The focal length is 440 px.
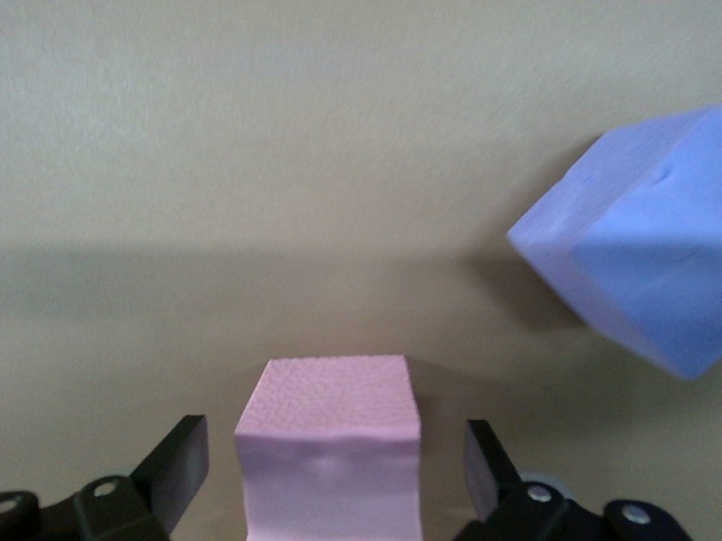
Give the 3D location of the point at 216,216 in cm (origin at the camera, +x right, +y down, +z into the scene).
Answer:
(-6.1, -2.4, 18.1)

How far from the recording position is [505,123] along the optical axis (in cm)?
17.6

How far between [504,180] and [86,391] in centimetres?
20.5

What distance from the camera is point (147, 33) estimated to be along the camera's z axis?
16.6cm

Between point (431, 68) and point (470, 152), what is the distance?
3.6cm

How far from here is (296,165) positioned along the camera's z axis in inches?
6.98

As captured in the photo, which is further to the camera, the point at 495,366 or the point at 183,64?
the point at 495,366

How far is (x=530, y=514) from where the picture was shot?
9.7 cm

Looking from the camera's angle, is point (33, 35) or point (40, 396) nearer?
point (33, 35)

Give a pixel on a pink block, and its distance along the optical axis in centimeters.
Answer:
[333, 445], 13.4 centimeters

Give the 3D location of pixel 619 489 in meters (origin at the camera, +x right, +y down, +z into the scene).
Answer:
(0.124, 0.104, 0.210)

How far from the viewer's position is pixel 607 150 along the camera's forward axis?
6.37 inches

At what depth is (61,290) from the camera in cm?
18.5

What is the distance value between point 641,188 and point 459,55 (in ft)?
0.286

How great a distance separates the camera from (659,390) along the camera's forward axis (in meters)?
0.200

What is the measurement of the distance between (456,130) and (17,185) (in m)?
0.180

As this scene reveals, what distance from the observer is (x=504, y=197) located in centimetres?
18.1
